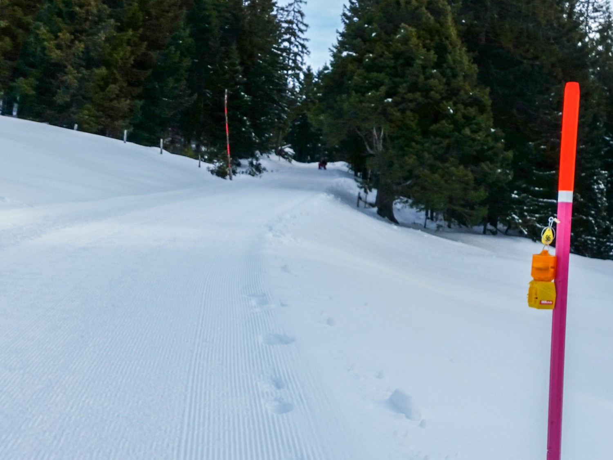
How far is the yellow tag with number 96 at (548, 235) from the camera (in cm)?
308.8
